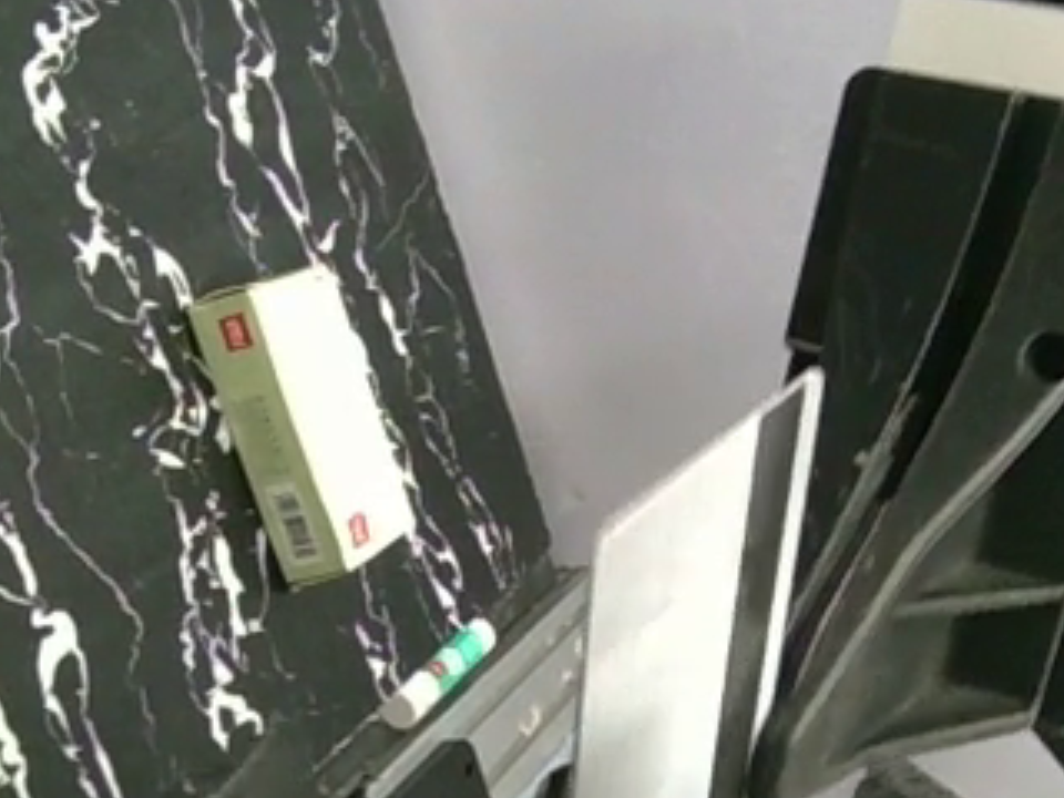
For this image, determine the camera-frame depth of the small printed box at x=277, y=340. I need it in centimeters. 52.9 centimetres.
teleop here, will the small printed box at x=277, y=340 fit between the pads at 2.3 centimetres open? No.
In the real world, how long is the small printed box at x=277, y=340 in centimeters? 11.0 centimetres.
